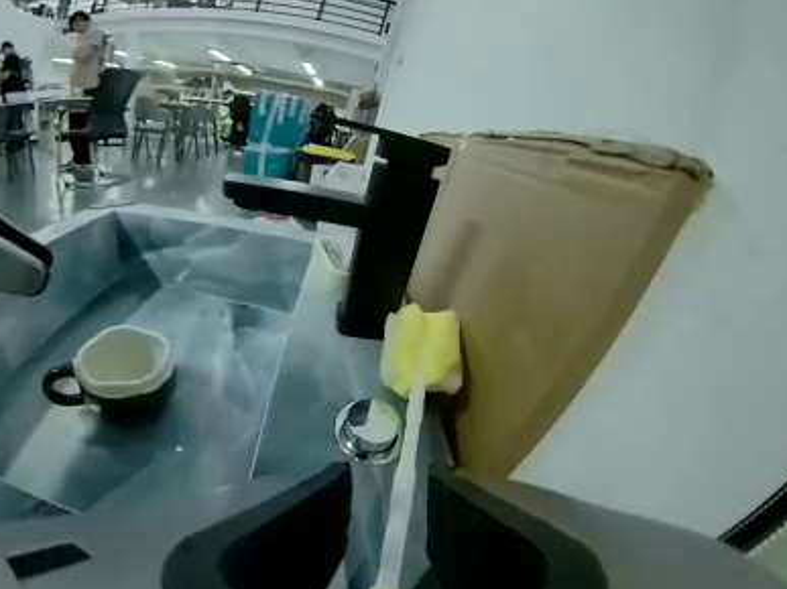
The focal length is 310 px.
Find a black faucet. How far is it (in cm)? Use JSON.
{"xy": [393, 212], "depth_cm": 22.2}
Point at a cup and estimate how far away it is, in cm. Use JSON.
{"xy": [120, 370], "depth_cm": 25.9}
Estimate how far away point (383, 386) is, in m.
0.231
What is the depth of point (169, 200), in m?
2.206
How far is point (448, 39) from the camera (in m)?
0.587
